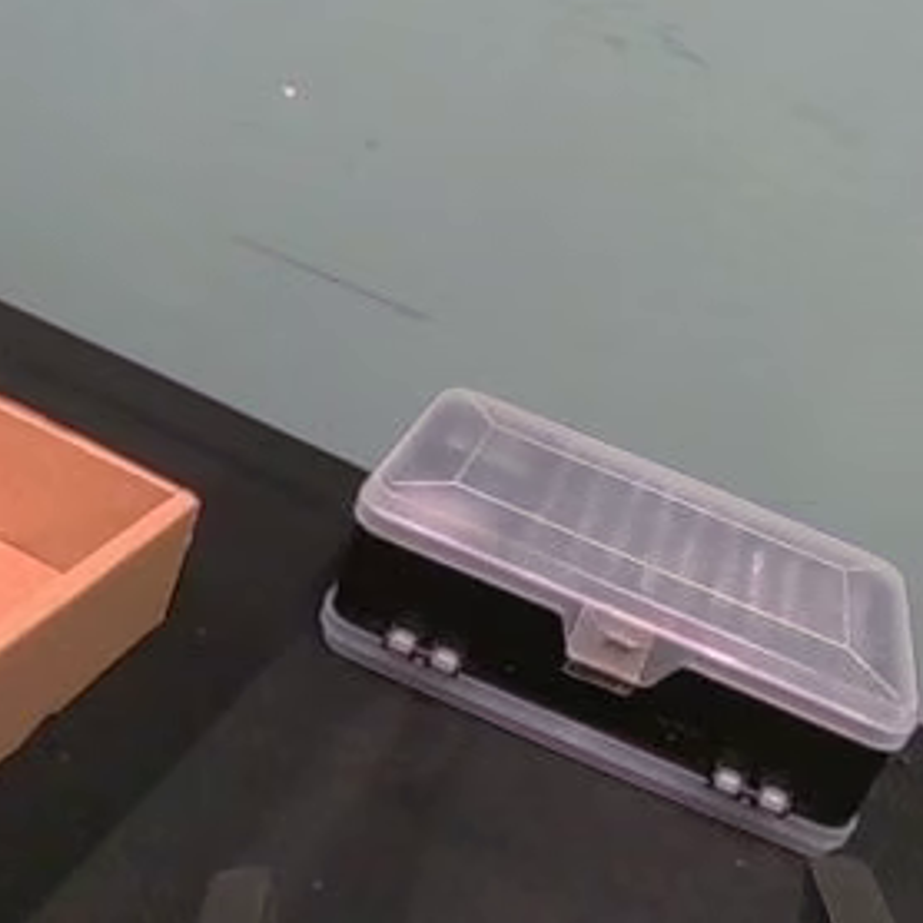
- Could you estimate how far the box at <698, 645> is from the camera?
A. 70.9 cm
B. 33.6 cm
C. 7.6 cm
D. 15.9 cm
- B
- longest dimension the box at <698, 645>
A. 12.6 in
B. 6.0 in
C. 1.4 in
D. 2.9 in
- B
